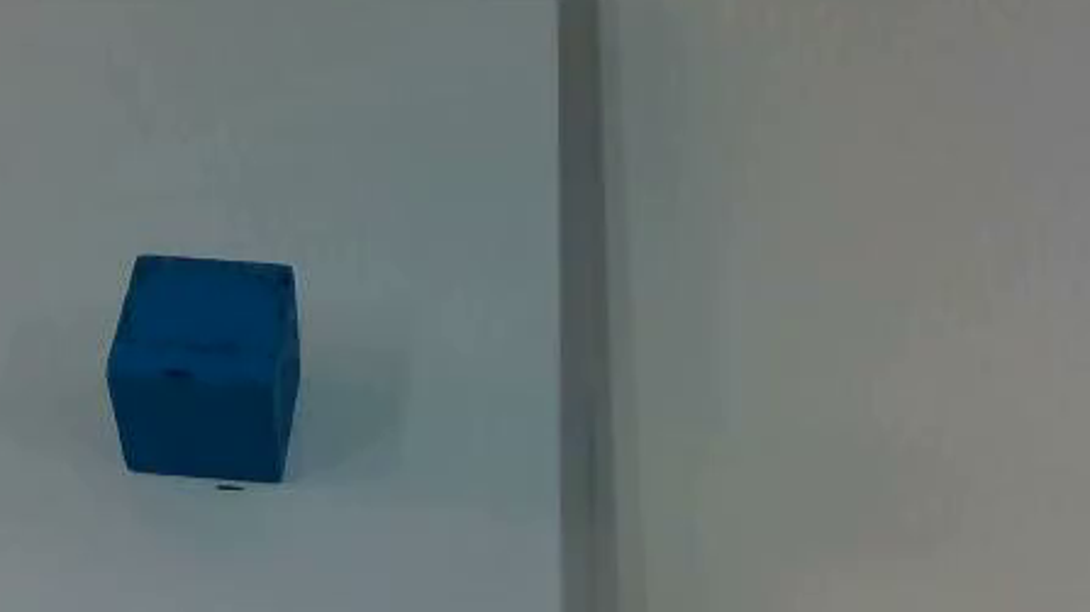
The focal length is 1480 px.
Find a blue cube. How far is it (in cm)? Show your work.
Location: (201, 359)
Opposite edges: (195, 477), (211, 258)
Apparent span = √((211 - 195)² + (477 - 258)²) = 220 px
Physical span ≈ 6.8 cm
Distance = focal length · physical span / apparent span = 1480 · 6.8 / 220 = 45.7 cm
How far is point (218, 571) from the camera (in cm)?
44.3
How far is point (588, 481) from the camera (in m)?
0.461
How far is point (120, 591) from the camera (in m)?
0.440
